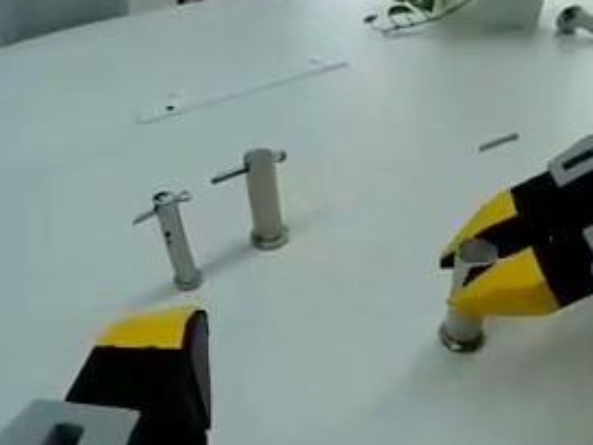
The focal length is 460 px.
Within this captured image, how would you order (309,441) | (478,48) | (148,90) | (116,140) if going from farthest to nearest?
(478,48) → (148,90) → (116,140) → (309,441)

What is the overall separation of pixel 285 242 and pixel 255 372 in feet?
0.338

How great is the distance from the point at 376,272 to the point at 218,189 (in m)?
0.150

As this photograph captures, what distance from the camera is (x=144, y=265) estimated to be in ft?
0.978

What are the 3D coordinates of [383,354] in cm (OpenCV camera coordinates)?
(4.1, 7.0, 23.2)

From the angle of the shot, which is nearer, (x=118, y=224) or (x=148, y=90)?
(x=118, y=224)

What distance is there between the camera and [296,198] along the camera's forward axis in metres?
0.351

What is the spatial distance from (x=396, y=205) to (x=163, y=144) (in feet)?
0.765

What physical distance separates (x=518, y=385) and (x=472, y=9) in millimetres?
837

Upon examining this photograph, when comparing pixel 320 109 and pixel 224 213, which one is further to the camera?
pixel 320 109

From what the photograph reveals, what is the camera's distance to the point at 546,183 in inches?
7.52

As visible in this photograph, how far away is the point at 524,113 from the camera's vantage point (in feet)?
1.444

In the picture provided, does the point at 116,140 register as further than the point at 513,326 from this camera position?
Yes

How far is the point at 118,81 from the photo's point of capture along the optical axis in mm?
580

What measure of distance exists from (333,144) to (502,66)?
334 mm

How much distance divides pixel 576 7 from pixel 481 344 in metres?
0.802

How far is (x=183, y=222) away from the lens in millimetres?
334

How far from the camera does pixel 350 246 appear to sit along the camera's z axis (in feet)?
0.991

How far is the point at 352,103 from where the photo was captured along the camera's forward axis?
19.12 inches

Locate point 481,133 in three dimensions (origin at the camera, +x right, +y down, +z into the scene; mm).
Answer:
(179, -85, 411)

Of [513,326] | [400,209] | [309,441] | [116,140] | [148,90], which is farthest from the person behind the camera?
[148,90]

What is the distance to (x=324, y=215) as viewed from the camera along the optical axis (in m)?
0.331

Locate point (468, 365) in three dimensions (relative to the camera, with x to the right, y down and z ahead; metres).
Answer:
(0.082, 0.077, 0.217)
